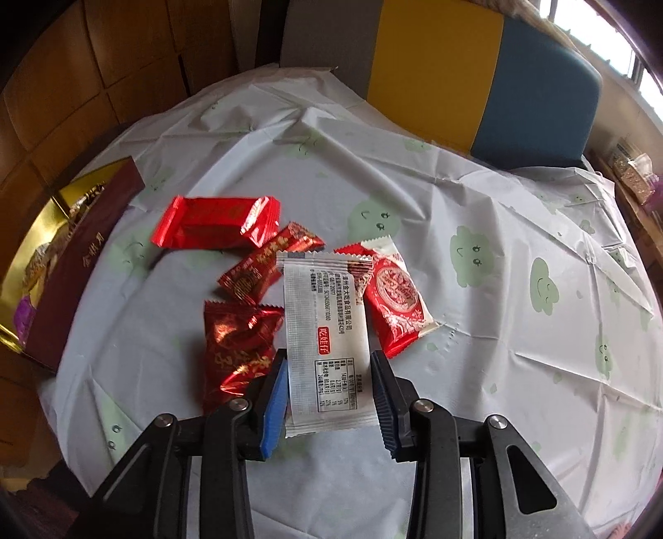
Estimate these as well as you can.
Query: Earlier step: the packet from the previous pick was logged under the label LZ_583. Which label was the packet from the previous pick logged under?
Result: It was logged under the label LZ_583.
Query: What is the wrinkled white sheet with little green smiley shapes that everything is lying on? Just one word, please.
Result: Tablecloth
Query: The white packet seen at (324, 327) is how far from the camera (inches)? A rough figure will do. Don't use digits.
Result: Four inches
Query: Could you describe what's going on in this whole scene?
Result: A black two-jawed gripper reaches over a table covered with a creased white sheet, with its jaws around the near end of a white printed packet. Several shiny red packets lie around it, and an open box with a gold interior sits off to the left. Behind the table is a seat back with grey, yellow and blue panels, and bright windows show in the upper right.
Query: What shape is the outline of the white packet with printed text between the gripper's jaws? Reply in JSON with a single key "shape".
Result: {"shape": "rectangle"}
